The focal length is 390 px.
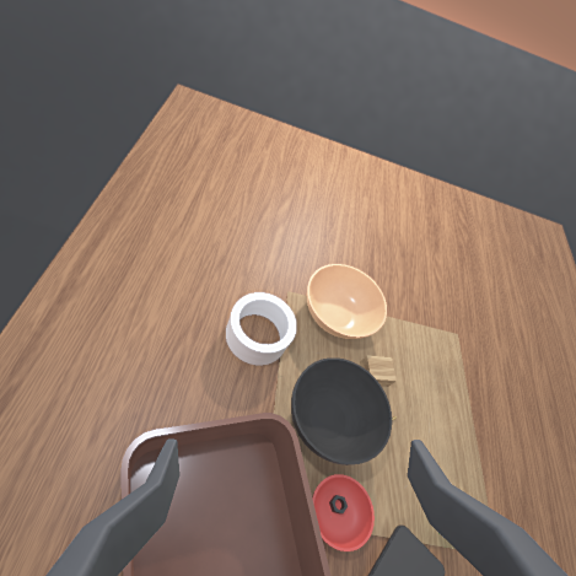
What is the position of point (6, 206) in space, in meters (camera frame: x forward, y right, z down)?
(1.379, -1.040, -0.299)

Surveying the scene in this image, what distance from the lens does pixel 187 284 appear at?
62.6cm

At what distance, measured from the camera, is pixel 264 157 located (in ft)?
2.824

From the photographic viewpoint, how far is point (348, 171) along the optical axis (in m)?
0.921

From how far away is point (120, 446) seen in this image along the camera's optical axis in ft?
1.544

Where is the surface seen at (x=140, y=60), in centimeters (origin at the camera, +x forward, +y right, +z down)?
(211.6, -81.7, -125.7)

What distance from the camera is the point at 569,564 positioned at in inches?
22.14

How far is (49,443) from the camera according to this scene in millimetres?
449

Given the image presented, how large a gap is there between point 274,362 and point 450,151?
2.396m

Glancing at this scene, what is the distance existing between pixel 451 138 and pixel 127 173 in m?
2.470

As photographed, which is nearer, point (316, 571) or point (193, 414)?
point (316, 571)

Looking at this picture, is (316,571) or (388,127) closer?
(316,571)

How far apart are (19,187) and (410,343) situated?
1.537 meters

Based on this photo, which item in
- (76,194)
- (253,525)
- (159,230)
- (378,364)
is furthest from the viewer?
(76,194)

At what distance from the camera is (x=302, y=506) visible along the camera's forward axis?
44.0 centimetres

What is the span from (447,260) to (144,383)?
656mm

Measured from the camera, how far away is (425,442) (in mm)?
596
